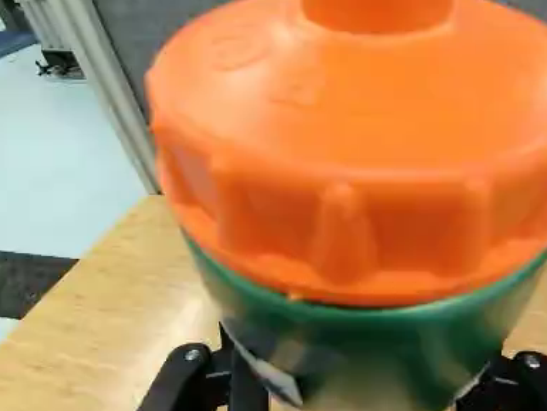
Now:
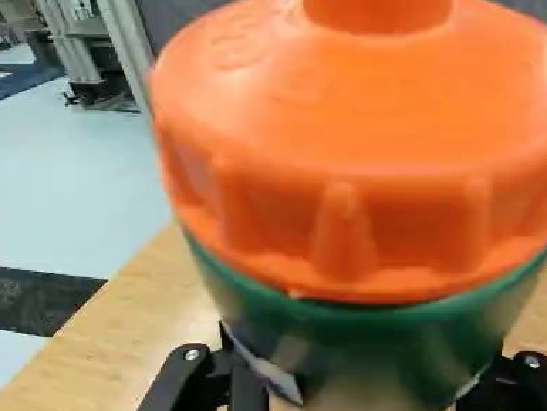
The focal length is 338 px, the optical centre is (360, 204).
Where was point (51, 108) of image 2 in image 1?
[23, 78]
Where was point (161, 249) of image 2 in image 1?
[126, 239]
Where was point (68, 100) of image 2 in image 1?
[42, 69]
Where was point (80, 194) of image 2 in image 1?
[57, 170]
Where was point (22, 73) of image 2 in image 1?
out of view
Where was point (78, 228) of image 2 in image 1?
[57, 206]
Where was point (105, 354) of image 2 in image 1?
[60, 365]
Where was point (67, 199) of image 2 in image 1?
[44, 176]
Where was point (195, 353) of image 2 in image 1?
on the gripper
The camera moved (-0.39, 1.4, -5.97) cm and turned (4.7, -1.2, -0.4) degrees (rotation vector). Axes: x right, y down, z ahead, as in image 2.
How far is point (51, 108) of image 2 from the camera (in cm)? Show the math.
In image 1: (23, 78)
Lens distortion: too large to triangulate
Estimated depth ≈ 285.3 cm
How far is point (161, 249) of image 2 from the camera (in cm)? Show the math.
In image 1: (126, 239)
Lens distortion: small
Without the rotation = (126, 239) rotated by (-4.7, 1.2, 0.4) degrees = (133, 265)
Disparity in x = 133 - 161 = -28 px
Pixels from centre = 133 - 360 = -227 px
Depth = (focal length × move right - pixels from centre × move ahead) / disparity = (338 × (-0.39) - (-227) × (-5.97)) / (-28) = (-131.82 - 1355.19) / (-28) = -1487.01 / (-28) = 53.1 cm
